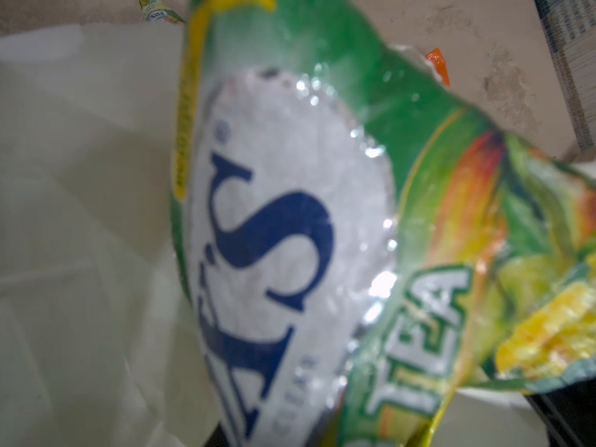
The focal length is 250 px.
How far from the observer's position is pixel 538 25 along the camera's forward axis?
0.429m

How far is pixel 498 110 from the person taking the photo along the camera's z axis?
408 mm

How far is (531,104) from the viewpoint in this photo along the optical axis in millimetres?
419

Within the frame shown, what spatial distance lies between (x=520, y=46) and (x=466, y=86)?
136mm

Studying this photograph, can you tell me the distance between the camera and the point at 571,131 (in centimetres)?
42.9

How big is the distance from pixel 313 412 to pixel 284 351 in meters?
0.014

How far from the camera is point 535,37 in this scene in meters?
0.427

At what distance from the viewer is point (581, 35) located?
0.421 metres

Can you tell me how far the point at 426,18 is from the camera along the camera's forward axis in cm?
39.6

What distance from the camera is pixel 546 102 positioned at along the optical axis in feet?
1.391

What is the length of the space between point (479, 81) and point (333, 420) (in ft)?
1.722

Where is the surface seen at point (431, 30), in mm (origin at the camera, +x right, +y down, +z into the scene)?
(218, -293, 396)

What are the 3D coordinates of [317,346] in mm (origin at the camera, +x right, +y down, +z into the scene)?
(4, 25, 55)

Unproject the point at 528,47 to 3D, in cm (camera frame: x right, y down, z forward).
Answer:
(39.9, -28.5, 42.3)

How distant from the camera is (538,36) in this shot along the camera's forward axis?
16.82 inches
